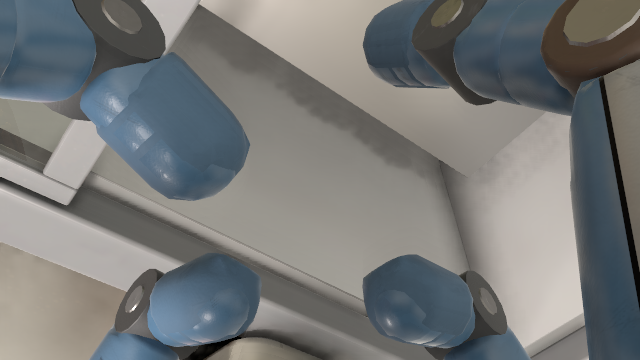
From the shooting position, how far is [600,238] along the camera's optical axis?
6.7 centimetres

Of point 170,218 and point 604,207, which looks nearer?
point 604,207

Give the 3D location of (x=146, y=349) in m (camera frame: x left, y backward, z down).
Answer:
(0.046, -0.155, 0.045)

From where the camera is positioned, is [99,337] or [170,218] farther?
[99,337]

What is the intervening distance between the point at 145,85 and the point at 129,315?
7.9cm

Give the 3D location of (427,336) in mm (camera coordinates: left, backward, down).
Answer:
(-27, -145, 39)

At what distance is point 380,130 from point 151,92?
1.954ft

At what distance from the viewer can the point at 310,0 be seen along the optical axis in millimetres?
495

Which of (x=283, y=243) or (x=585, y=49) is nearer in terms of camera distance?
(x=585, y=49)

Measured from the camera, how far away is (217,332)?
141mm

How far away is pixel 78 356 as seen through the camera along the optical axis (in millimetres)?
504

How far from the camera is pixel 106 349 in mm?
157

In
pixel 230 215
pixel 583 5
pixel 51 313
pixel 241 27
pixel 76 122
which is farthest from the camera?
pixel 241 27

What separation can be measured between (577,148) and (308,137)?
495 mm

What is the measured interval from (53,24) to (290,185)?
40.6 cm

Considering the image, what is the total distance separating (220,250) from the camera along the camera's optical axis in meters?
0.412

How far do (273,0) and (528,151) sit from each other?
311 millimetres

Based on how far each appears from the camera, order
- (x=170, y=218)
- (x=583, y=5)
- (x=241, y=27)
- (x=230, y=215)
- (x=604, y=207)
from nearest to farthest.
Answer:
1. (x=604, y=207)
2. (x=583, y=5)
3. (x=170, y=218)
4. (x=230, y=215)
5. (x=241, y=27)

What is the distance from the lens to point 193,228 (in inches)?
15.77

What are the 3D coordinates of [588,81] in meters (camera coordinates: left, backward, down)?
(-0.038, -0.083, -0.014)

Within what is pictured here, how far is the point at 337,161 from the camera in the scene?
1.888 feet

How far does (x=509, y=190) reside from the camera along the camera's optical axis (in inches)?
24.07

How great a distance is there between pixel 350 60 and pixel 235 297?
0.418 metres
